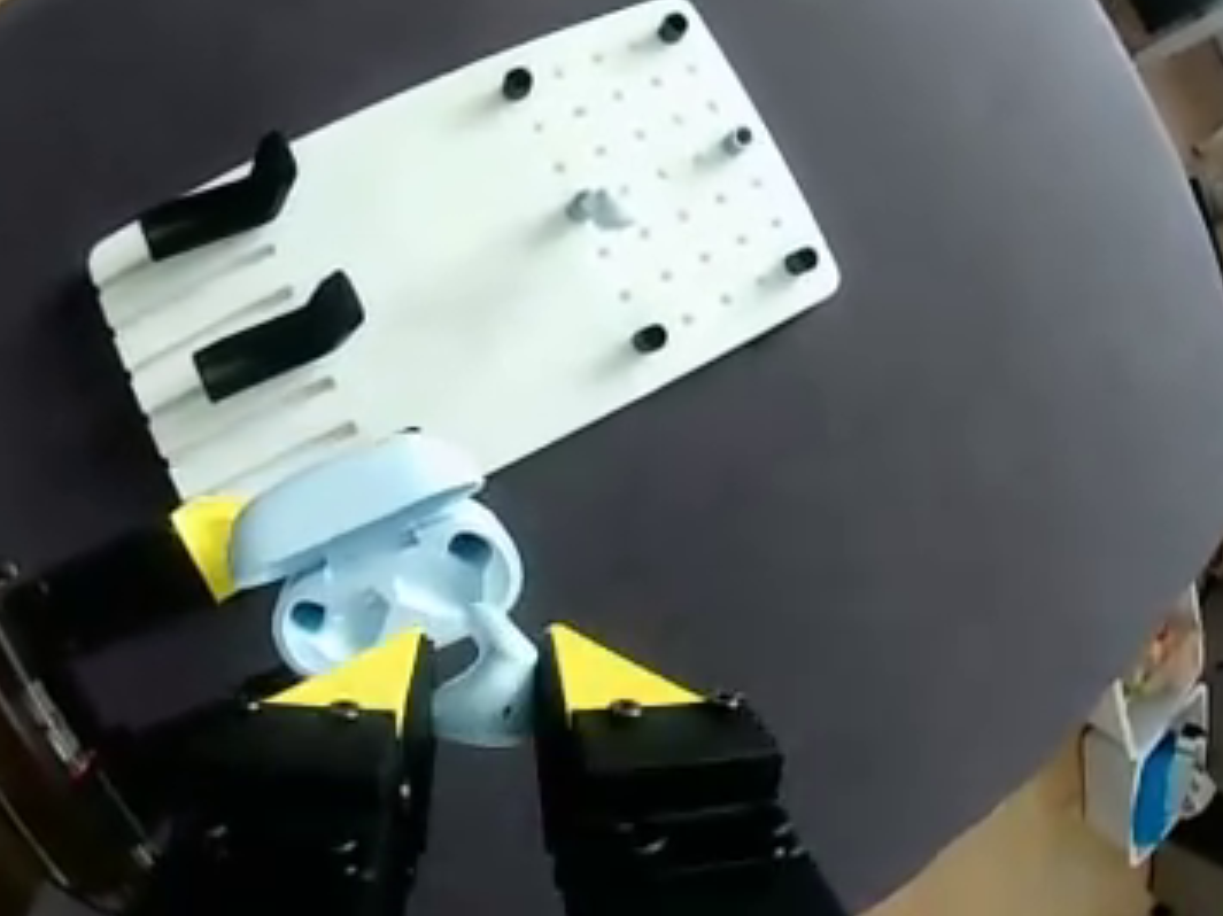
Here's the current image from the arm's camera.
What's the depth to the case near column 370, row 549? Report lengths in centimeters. 13
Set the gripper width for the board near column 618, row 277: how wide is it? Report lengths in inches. 6
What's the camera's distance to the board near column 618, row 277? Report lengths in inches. 12
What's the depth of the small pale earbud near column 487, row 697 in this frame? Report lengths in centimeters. 10
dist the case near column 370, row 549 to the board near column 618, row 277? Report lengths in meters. 0.19
